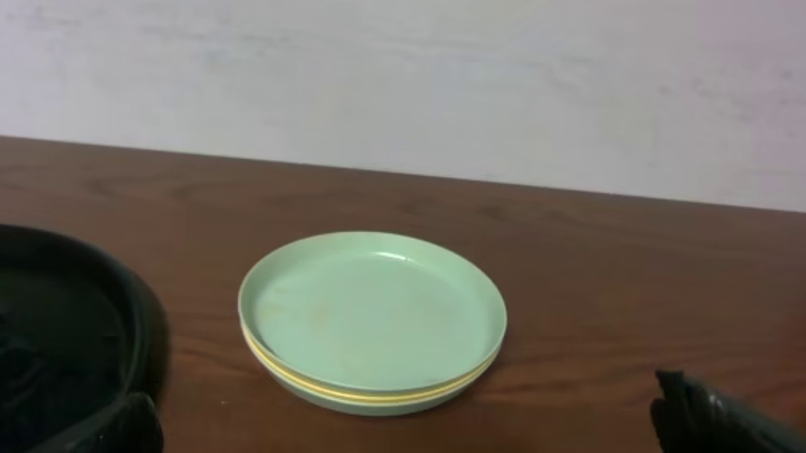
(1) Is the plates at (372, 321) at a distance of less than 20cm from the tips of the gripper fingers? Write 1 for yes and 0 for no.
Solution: 0
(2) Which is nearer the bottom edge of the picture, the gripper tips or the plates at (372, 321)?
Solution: the gripper tips
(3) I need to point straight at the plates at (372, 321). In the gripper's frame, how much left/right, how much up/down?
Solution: 1.7cm left, 13.3cm down
